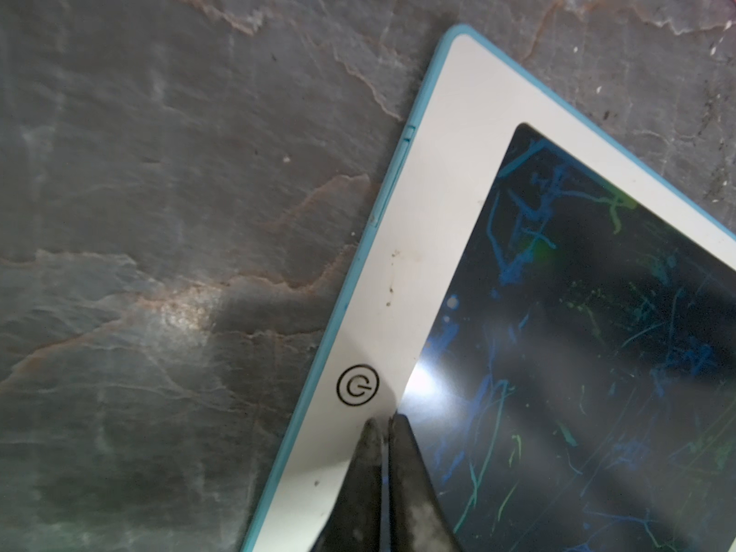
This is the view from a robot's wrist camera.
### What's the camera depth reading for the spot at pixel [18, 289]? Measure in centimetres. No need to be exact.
7

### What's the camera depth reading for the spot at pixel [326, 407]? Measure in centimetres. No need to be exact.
9

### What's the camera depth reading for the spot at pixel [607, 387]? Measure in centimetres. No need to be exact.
12

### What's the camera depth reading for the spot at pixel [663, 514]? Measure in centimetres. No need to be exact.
14

